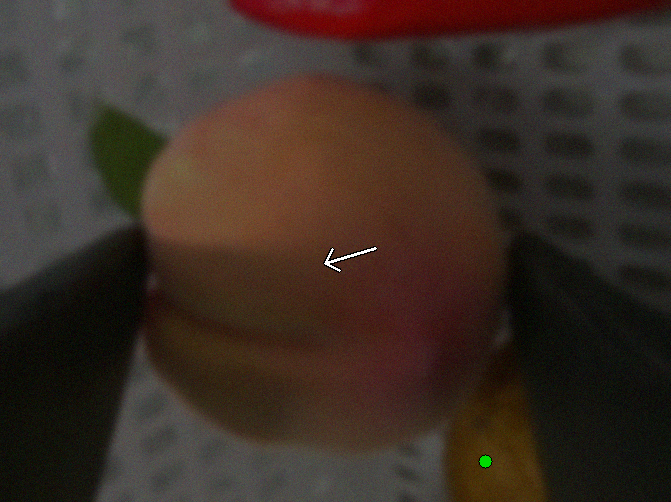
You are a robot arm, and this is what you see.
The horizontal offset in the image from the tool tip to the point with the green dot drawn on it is 1.3 inches to the right.
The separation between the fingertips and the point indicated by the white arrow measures 1.2 inches.
